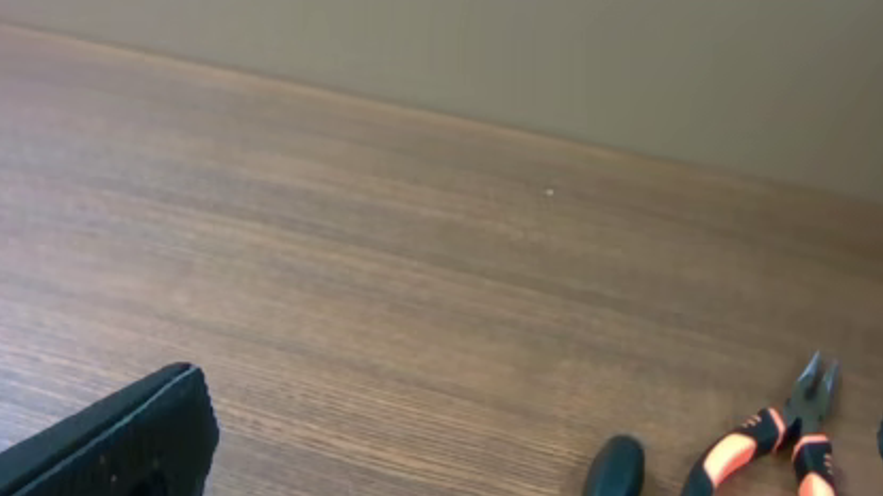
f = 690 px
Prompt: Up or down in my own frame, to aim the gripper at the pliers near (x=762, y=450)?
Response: You'd move down.

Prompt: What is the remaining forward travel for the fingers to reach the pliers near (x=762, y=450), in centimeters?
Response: Still 16.9cm.

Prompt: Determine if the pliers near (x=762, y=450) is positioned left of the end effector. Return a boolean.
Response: False

